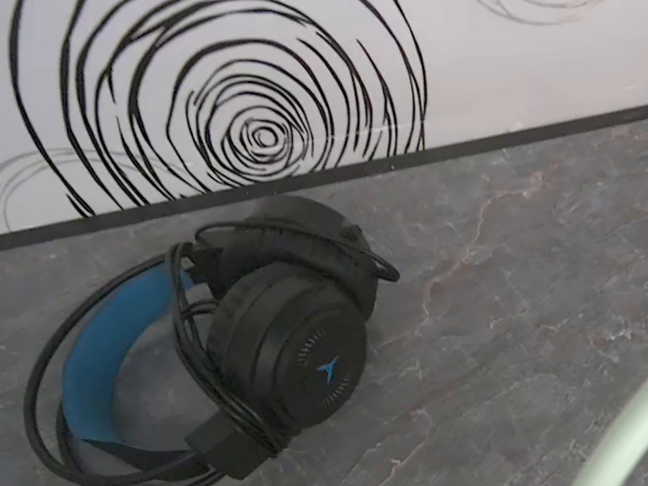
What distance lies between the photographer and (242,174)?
25.48 inches

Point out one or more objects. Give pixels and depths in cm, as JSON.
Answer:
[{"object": "black headphones", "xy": [258, 354], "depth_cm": 38.9}]

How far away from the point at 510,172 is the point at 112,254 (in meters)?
0.339

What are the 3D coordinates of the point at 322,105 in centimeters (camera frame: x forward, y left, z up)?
(61.9, -0.7, 11.1)

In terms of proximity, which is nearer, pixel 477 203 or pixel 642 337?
pixel 642 337

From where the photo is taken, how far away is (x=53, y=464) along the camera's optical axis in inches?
16.63

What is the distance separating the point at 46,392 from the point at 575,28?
0.521 metres

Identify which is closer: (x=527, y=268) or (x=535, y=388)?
(x=535, y=388)

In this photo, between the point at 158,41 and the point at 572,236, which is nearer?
the point at 572,236

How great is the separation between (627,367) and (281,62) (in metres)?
0.370

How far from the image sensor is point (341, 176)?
633mm

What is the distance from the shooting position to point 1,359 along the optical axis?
0.531m

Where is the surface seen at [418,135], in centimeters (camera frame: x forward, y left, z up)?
(64.6, -9.7, 9.7)

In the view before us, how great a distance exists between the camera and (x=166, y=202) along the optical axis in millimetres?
646

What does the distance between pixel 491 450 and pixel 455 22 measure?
356mm

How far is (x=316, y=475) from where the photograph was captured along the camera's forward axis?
424 millimetres

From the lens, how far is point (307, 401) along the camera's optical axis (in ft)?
1.336

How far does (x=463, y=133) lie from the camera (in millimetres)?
651
